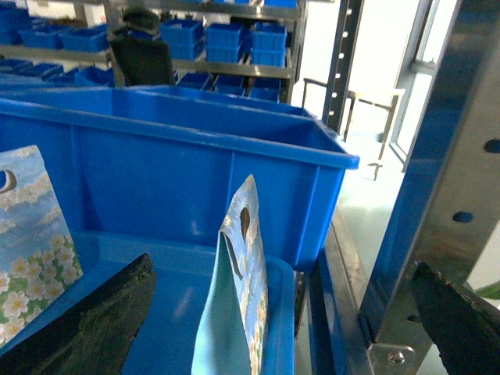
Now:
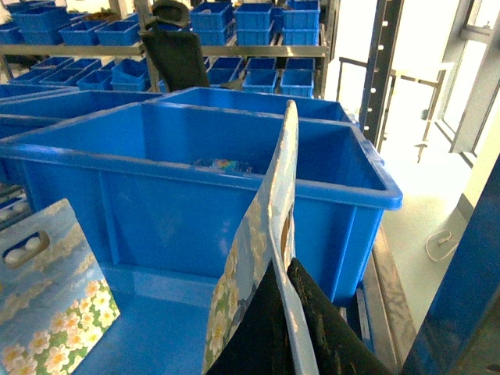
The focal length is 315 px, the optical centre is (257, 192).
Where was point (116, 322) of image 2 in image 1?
[79, 281]
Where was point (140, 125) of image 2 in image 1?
[109, 110]
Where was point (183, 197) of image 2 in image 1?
[157, 155]
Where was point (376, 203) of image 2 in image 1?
[337, 162]
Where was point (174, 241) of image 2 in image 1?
[144, 202]
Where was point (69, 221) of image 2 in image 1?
[37, 168]
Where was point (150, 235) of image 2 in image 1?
[119, 197]
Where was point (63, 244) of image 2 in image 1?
[30, 189]
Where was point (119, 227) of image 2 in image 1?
[87, 188]
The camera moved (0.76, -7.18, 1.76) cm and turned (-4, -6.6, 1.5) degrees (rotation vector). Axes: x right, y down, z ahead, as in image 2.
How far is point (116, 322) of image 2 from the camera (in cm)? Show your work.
In image 1: (79, 281)
Lens distortion: small
Corrected for the turn = (79, 281) rotated by (4, 6.6, -1.5) degrees = (129, 257)
Parallax in y = 257 - 322 = -65 px
Pixels from centre = 257 - 192 = 65 px
Depth = (focal length · move down - pixels from centre · move ahead) / parallax = (315 · (-7.18) - 65 · 1.76) / (-65) = (-2261.7 - 114.4) / (-65) = -2376.1 / (-65) = 36.6 cm
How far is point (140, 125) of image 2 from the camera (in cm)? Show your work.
In image 1: (109, 110)
Lens distortion: small
Corrected for the turn = (109, 110) rotated by (4, 6.6, -1.5) degrees = (146, 94)
Parallax in y = 94 - 125 = -31 px
Pixels from centre = 94 - 192 = -98 px
Depth = (focal length · move down - pixels from centre · move ahead) / parallax = (315 · (-7.18) - (-98) · 1.76) / (-31) = (-2261.7 - (-172.48)) / (-31) = -2089.22 / (-31) = 67.4 cm
